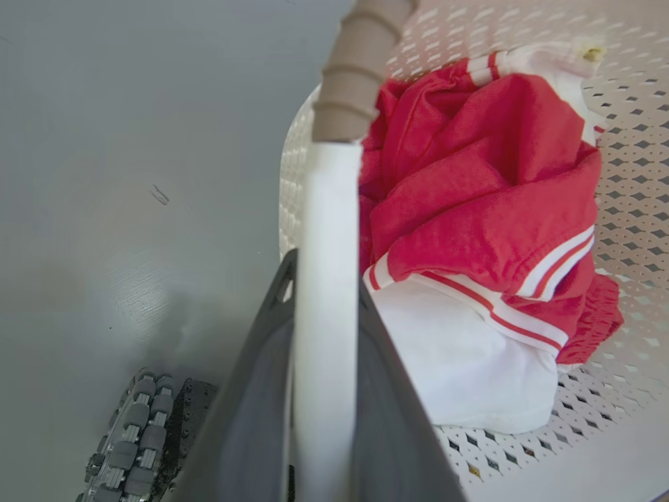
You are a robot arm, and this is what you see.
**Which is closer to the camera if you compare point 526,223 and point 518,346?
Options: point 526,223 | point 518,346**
point 526,223

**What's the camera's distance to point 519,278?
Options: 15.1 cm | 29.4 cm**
15.1 cm

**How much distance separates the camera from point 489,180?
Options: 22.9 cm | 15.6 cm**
15.6 cm

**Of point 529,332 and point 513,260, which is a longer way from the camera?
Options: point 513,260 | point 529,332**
point 529,332

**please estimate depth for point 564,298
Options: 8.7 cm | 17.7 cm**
17.7 cm

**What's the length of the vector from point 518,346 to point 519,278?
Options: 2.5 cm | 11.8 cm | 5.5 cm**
5.5 cm

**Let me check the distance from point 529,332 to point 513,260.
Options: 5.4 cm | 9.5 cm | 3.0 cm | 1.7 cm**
5.4 cm

